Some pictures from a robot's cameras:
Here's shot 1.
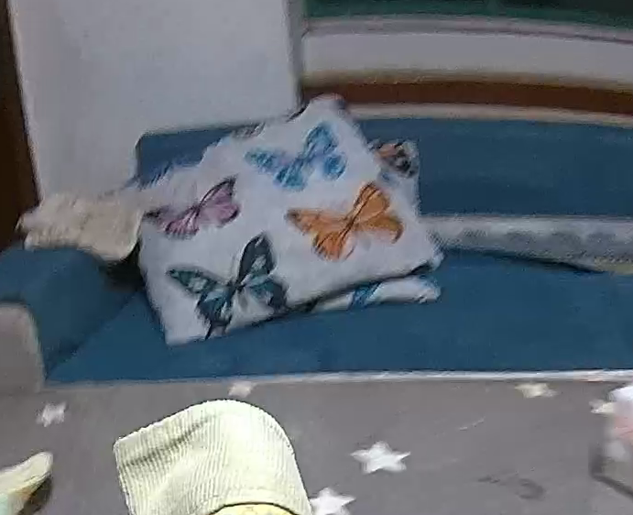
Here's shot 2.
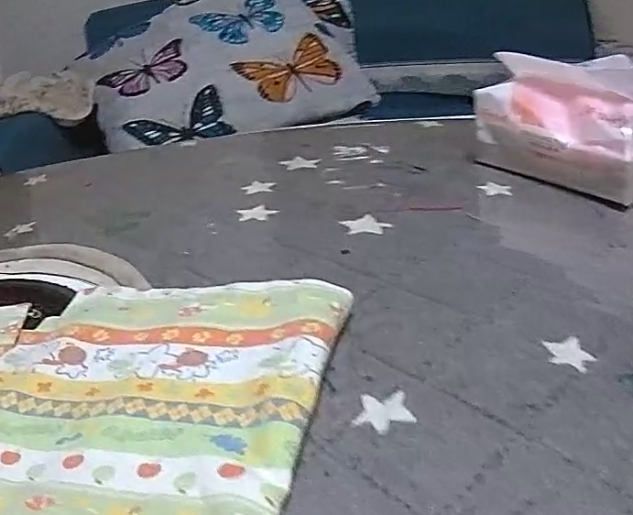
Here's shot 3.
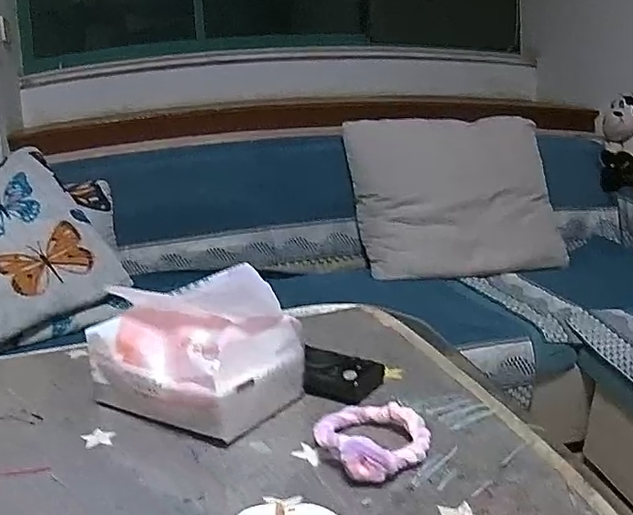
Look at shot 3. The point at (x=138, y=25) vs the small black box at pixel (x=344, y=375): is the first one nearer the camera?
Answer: no
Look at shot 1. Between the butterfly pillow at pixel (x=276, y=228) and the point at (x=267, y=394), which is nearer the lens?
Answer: point at (x=267, y=394)
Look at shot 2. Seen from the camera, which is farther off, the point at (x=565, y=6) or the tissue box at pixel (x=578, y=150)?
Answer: point at (x=565, y=6)
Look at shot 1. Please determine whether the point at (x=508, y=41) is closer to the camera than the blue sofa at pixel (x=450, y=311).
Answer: no
